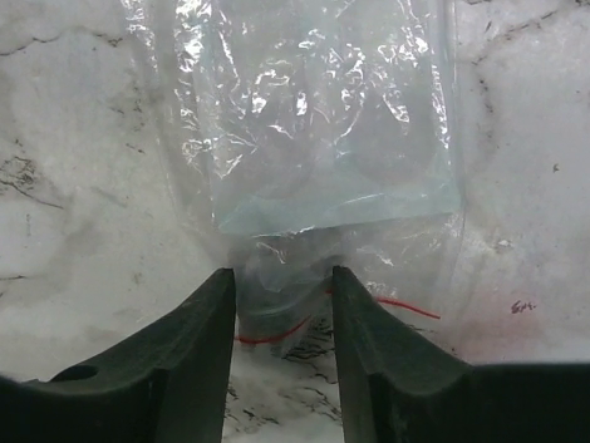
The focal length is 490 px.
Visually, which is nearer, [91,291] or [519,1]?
[519,1]

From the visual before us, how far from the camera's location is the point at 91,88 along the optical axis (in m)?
0.14

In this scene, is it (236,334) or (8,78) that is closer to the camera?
(8,78)

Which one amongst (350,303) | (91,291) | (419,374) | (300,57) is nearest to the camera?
(419,374)

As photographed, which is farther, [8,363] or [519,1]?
[8,363]

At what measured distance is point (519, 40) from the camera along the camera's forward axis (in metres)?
0.13

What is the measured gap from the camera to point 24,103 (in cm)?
14.0

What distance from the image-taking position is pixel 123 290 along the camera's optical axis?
157mm

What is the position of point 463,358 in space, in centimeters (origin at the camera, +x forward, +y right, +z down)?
(15.9, 5.5, 4.4)

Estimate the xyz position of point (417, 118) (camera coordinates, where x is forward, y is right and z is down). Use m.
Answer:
(0.136, 0.034, -0.029)

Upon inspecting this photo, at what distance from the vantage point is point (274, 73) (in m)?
0.13

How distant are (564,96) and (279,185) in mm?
83

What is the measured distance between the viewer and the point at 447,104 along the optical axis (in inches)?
5.29

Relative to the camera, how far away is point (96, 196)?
0.15 m

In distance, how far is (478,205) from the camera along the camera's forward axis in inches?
5.62

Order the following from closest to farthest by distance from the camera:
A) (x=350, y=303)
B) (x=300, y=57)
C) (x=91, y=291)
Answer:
(x=350, y=303) → (x=300, y=57) → (x=91, y=291)

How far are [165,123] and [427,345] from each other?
0.09m

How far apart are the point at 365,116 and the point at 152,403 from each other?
95 millimetres

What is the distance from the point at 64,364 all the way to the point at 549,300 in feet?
0.52

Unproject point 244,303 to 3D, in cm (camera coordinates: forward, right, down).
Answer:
(15.6, -1.6, 2.6)

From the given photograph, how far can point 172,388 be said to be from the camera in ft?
0.26

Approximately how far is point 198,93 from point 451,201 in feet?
0.26

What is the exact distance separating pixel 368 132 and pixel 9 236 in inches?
4.48
